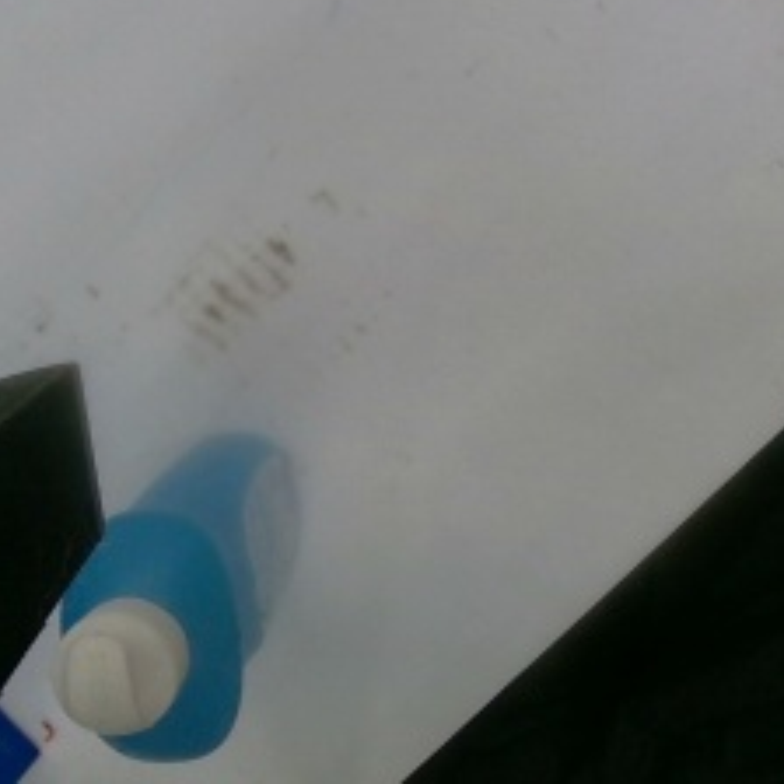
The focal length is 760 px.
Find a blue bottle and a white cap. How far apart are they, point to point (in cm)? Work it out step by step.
Blue bottle: pixel (166, 600), depth ≈ 20.9 cm
White cap: pixel (120, 666), depth ≈ 18.9 cm
Offset across the image ≈ 1.2 cm
Depth offset = 20.9 - 18.9 = 2.0 cm
Distance = √(offset across the image² + depth offset²) = √(1.2² + 2.0²) = 2.3 cm
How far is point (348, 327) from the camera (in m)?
0.38
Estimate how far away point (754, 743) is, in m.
0.44
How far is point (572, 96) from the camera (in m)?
0.37
